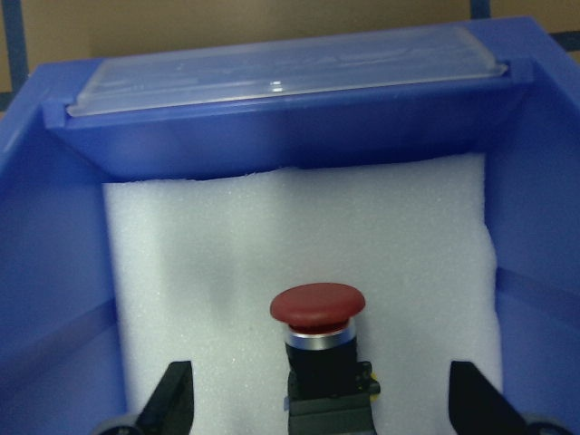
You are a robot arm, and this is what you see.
Query: How wide is the red cap at column 321, row 307, so I know how far to open the claw?
1: 36 mm
2: 61 mm
Result: 1
Query: What depth would a depth sensor at the camera report for the red cap at column 321, row 307?
1: 97 mm
2: 59 mm
3: 36 mm
4: 159 mm
Result: 4
